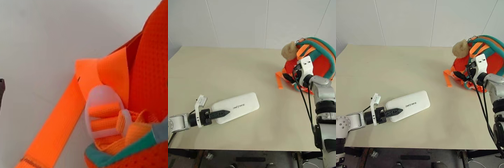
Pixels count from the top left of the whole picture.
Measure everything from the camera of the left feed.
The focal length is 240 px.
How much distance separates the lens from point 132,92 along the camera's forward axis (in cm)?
17.5

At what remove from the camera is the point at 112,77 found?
0.626 ft

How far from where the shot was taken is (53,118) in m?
0.203

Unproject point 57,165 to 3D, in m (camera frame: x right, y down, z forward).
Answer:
(-0.020, 0.060, 0.180)

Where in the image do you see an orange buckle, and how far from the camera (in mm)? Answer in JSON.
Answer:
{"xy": [105, 116], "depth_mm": 182}

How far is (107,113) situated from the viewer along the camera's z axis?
182 mm

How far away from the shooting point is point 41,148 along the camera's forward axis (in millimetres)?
184

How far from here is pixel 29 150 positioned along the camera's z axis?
7.09 inches

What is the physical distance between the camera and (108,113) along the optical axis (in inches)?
7.15

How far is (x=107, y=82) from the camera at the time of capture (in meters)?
0.195

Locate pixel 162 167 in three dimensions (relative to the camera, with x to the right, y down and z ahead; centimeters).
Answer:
(3.0, 3.2, 9.7)
